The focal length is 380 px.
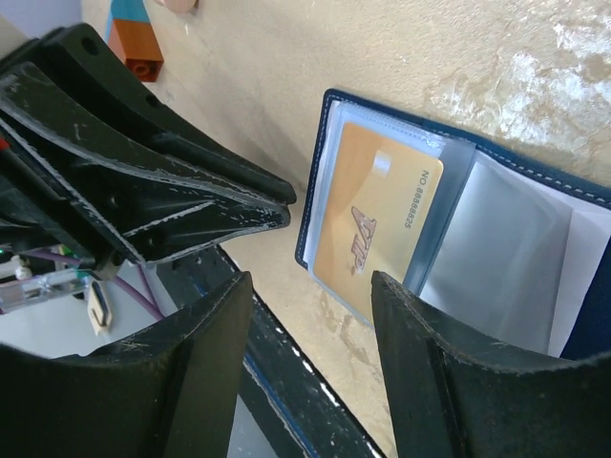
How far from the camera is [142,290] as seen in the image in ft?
1.603

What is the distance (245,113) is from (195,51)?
7.9 cm

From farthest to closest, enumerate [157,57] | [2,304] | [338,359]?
[2,304]
[157,57]
[338,359]

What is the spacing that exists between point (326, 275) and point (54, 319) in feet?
9.565

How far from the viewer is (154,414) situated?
6.0cm

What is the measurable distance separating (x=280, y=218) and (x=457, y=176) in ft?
0.266

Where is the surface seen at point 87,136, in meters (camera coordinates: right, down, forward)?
(-0.088, -0.038, 0.146)

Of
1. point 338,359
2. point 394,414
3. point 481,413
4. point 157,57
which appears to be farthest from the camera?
point 157,57

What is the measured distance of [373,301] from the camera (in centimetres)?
14.0

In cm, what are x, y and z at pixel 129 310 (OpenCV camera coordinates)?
(-28.7, 11.8, 58.4)

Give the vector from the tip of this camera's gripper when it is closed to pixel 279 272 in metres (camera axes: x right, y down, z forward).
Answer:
(-0.022, 0.008, 0.111)

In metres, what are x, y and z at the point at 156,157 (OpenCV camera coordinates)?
(-0.068, -0.033, 0.161)

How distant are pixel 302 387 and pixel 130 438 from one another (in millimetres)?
222

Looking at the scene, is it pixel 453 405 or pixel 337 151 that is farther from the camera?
pixel 337 151

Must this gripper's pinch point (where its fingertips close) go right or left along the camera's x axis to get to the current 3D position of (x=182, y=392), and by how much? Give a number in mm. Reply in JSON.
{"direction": "left", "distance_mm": 24}

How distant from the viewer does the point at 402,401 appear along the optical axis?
97mm

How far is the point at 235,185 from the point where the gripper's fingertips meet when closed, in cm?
6.1

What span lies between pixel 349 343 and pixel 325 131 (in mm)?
122

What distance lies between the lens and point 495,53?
0.129 meters

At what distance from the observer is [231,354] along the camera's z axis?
11.3 cm

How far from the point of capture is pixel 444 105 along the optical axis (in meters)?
0.147

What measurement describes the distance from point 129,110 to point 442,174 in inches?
5.46

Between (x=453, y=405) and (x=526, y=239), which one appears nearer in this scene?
(x=453, y=405)

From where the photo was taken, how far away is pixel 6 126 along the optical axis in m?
0.134

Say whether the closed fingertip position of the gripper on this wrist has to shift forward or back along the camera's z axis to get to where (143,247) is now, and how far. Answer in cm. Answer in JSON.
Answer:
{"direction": "forward", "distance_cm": 3.8}

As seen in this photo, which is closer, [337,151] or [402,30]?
[402,30]

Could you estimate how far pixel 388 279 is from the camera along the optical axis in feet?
0.429
